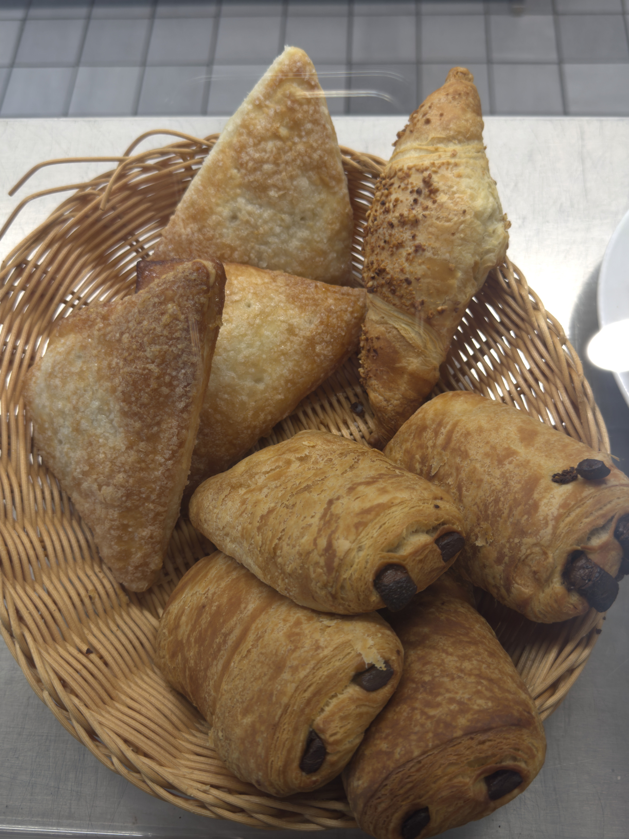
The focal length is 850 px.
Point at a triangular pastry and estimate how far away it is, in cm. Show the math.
Location: (127, 411)
Edge pixels: (105, 562), (155, 283)
Size in the image = sqrt((155 - 105)^2 + (562 - 283)^2) = 283 px
Actual size ≈ 11.5 cm
Depth = focal length * actual size / size in the image = 850 * 11.5 / 283 = 34.5 cm
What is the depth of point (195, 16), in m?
0.390
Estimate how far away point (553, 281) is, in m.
0.427
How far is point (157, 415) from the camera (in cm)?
33.9
